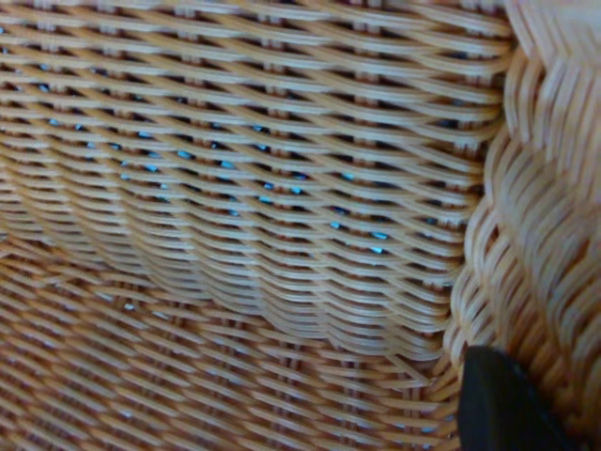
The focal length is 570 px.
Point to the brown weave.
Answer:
(263, 215)

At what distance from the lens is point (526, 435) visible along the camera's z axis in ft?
0.293

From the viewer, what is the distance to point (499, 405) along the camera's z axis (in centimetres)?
9.8
